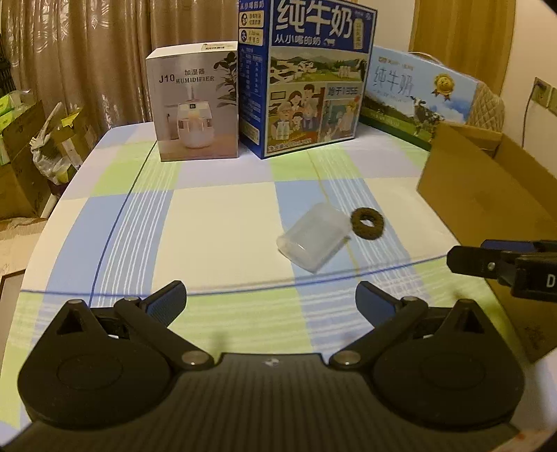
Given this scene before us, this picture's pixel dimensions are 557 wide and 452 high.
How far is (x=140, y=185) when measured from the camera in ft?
1.168

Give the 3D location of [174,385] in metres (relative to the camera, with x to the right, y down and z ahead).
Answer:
(-0.023, 0.039, 0.049)

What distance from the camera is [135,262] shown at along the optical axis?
0.257 m

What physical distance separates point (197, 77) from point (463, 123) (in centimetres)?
51.5

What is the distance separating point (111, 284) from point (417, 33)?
0.815m

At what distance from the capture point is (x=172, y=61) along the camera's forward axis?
0.292m

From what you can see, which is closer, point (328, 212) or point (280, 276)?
point (280, 276)

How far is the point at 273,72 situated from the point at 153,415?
382mm

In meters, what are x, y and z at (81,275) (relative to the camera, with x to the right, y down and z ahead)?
(-0.217, 0.062, 0.234)

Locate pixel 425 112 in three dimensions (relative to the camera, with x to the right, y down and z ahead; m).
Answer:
(0.333, -0.236, 0.459)

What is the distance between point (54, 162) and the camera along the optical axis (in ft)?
2.288

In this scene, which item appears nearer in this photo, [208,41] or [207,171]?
[207,171]

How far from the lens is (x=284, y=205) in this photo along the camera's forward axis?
33.8 centimetres

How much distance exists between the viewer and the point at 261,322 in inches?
8.71

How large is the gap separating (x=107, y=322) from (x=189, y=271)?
180mm

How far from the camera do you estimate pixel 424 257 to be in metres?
0.281

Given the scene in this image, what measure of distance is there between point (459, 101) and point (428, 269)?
0.384 meters

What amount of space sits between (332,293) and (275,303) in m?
0.058

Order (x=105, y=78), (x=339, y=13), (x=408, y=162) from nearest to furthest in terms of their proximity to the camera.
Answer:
(x=339, y=13) < (x=408, y=162) < (x=105, y=78)

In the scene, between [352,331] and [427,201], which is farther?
[427,201]

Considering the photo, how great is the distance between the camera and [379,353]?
0.062 meters

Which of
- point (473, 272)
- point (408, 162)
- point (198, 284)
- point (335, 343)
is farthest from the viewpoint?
point (408, 162)

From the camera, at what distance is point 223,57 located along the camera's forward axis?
302mm
